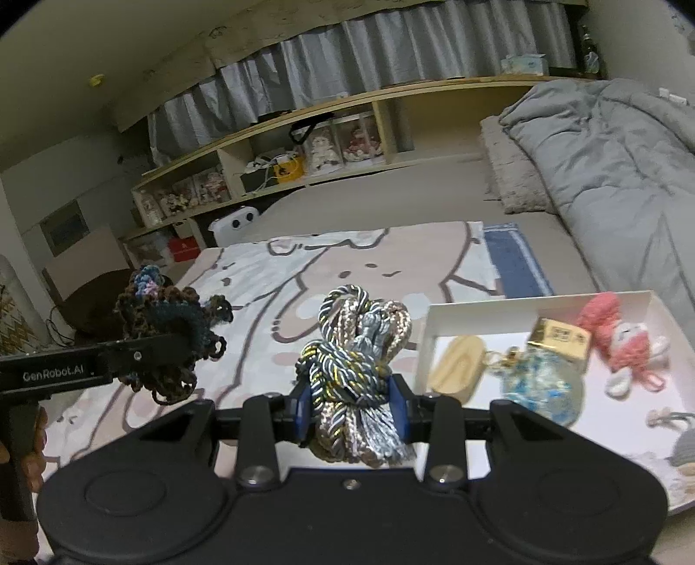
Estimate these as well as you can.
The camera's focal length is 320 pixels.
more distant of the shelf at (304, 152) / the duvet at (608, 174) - the shelf
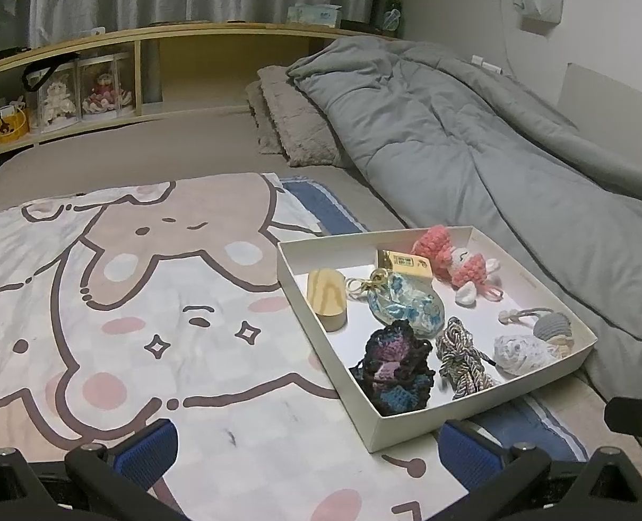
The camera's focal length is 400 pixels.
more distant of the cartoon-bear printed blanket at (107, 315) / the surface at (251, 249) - the surface at (251, 249)
